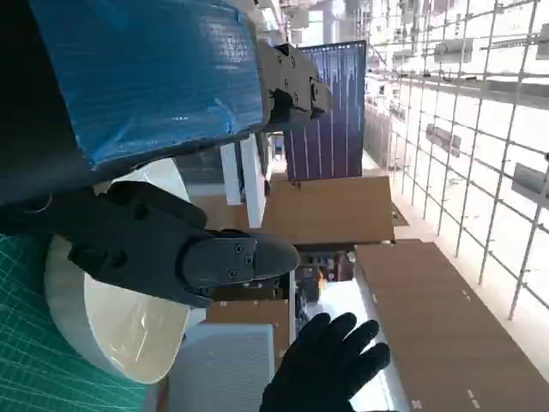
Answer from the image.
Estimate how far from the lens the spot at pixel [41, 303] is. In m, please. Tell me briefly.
Somewhere near 0.253 m.
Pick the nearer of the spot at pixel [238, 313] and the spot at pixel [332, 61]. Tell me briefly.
Closer: the spot at pixel [332, 61]
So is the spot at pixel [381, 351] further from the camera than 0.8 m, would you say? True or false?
false
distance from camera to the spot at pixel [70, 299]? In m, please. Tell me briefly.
0.238 m.
